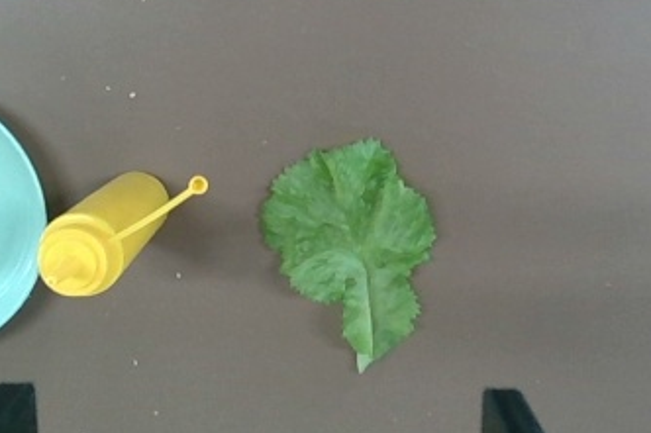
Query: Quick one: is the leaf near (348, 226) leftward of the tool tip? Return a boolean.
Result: false
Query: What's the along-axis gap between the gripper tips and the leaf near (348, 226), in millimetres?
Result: 380
